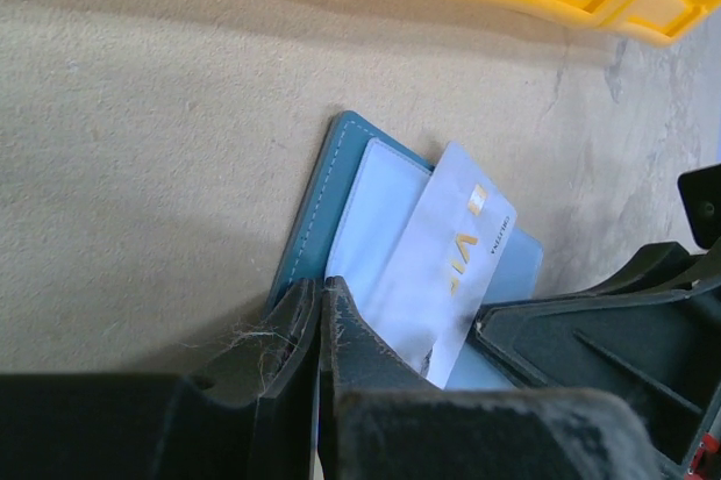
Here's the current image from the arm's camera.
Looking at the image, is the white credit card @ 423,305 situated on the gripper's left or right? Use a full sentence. To reach the white credit card @ 423,305, the hand has to go right.
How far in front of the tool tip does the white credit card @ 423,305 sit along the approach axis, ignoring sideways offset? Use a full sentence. The gripper's remaining advance to be level with the white credit card @ 423,305 is 1.5 centimetres.
